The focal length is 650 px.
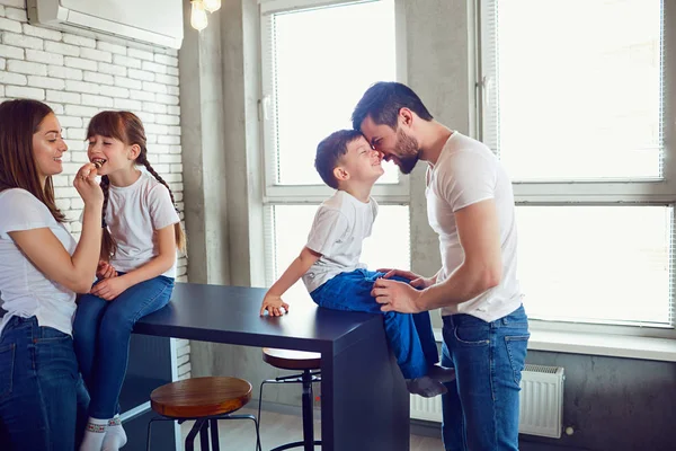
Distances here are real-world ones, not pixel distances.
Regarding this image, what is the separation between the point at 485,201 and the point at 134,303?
1221 millimetres

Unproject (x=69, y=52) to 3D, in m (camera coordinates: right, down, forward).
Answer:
(-1.51, -0.97, 3.66)

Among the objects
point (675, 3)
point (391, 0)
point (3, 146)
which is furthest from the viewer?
point (391, 0)

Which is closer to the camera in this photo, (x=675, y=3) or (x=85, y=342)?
(x=85, y=342)

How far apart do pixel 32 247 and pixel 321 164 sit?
102cm

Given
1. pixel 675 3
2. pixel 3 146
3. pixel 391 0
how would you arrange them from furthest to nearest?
pixel 391 0
pixel 675 3
pixel 3 146

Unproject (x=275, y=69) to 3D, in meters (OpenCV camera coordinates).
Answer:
(-0.44, -1.09, 4.56)

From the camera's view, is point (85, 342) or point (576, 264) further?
point (576, 264)

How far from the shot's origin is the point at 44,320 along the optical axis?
207 centimetres

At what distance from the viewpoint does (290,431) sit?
13.8ft

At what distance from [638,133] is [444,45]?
3.83 ft

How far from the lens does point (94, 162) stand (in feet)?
7.47

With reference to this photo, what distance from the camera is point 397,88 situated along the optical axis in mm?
2094

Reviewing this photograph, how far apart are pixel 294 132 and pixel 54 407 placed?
2.84 metres

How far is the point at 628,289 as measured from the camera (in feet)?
11.8

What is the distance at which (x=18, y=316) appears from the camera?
2.05 metres

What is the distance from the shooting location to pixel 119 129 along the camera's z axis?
93.4 inches

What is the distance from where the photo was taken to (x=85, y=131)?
379cm

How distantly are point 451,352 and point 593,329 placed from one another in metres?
1.89

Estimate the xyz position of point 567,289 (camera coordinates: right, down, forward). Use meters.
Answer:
(1.31, 0.36, 3.73)

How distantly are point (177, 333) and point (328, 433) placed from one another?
0.61 m

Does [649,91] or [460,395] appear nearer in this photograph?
[460,395]

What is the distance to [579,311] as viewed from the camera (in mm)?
3713
